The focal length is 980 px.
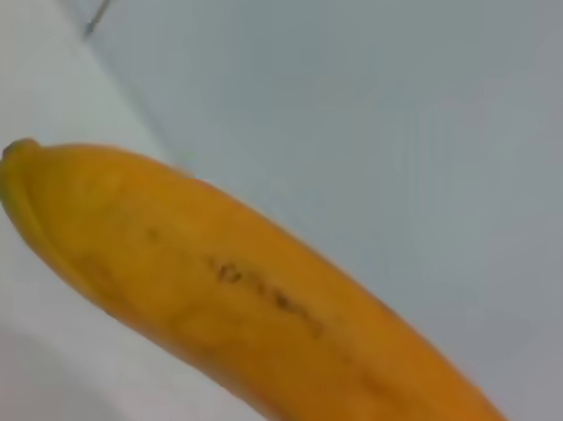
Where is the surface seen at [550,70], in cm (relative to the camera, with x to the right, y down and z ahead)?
(8.8, -4.6, 32.1)

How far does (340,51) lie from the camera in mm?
358

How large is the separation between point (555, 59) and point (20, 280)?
0.630ft

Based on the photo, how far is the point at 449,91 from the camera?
0.340 meters

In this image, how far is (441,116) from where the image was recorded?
34.3cm

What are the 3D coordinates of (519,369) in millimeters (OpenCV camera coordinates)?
(84, 56, 353)

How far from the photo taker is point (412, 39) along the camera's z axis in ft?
1.121

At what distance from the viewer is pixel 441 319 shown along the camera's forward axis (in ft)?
1.194

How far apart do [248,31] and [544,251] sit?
0.139 metres

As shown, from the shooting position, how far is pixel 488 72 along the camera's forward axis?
33.1cm

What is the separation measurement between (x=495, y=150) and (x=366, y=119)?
4.9 centimetres

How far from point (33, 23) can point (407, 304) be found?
20.2cm

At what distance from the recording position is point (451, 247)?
35.4cm

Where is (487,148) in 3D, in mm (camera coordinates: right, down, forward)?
(71, -21, 338)

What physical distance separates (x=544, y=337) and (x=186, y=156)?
0.539ft

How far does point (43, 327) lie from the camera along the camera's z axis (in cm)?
32.9

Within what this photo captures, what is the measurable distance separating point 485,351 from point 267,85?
12.9 centimetres

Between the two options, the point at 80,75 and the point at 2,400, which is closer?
the point at 2,400

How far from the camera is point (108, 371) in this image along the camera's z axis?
337 mm
